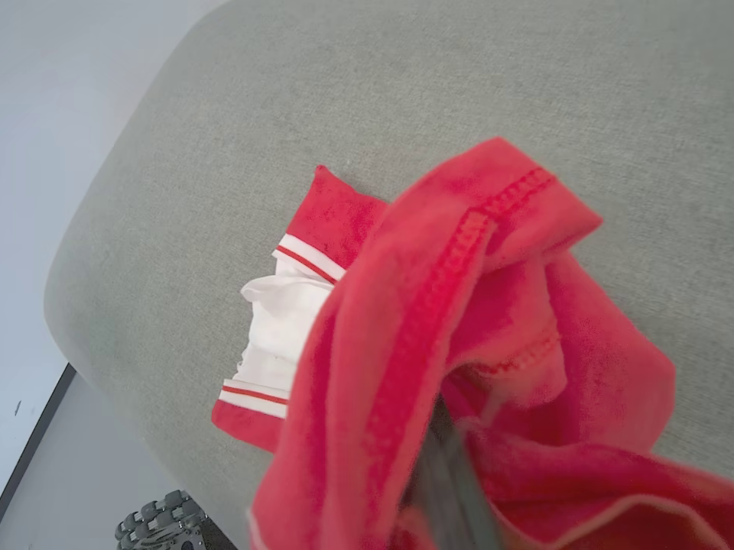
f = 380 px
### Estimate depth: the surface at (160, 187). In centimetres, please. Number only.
41.2

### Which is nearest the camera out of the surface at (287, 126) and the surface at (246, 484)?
surface at (246, 484)

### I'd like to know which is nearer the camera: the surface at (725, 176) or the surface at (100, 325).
surface at (725, 176)

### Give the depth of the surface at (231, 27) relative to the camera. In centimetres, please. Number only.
47.8

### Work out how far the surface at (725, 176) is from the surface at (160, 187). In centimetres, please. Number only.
47.3

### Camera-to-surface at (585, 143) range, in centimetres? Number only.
22.2

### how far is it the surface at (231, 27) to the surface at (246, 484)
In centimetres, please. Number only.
51.7

